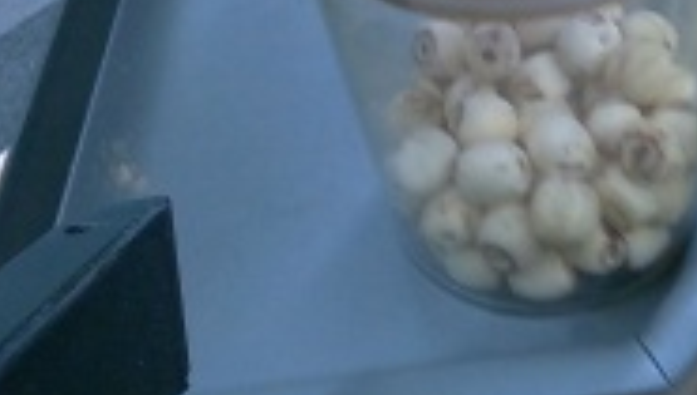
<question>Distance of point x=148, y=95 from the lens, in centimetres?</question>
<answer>23.5 centimetres</answer>
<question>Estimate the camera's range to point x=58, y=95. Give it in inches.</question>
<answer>9.1 inches</answer>
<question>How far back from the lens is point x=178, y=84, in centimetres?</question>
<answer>23.6 centimetres</answer>
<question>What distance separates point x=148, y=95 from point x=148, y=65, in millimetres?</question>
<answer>12 millimetres</answer>
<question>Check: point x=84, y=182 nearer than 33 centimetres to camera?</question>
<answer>yes</answer>
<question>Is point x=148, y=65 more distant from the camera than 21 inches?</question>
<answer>no</answer>
